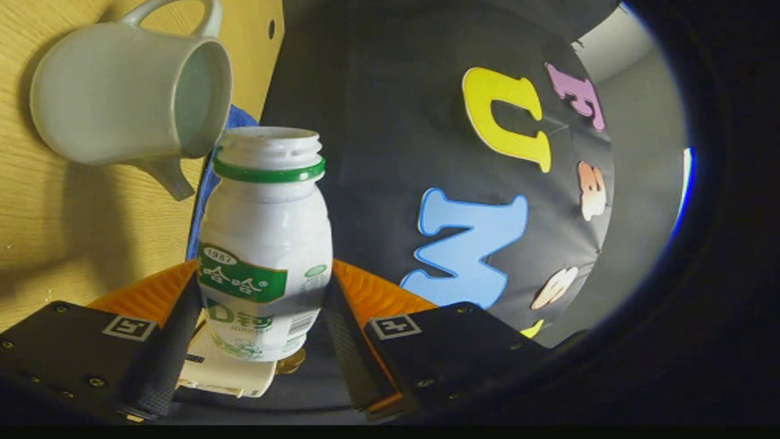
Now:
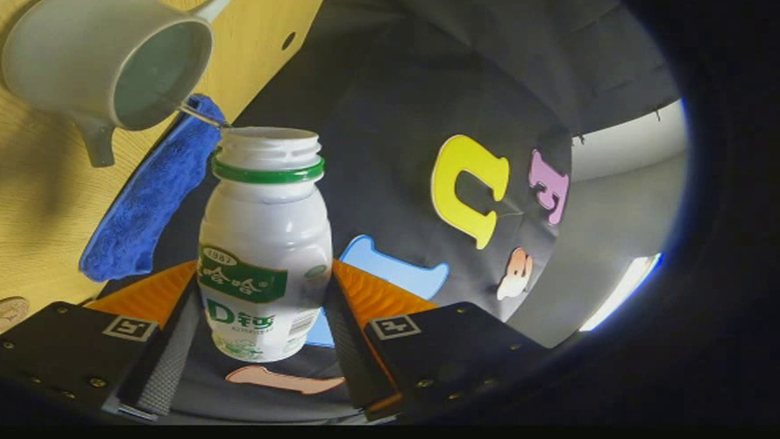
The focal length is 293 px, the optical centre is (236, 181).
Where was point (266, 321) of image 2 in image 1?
moved
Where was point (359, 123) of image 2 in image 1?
[369, 81]
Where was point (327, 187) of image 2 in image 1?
[369, 150]
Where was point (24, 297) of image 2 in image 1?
hidden
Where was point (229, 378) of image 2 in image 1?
hidden
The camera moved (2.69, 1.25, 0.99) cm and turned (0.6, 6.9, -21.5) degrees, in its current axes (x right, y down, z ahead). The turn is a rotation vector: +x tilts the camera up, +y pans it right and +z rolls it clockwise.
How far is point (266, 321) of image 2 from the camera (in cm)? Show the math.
Match in image 1: it moved, so can't triangulate
Depth by eye ≈ 11.2 cm
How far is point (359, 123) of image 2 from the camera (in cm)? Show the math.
Match in image 1: (369, 81)
Lens distortion: too large to triangulate
Depth by eye ≈ 61.7 cm
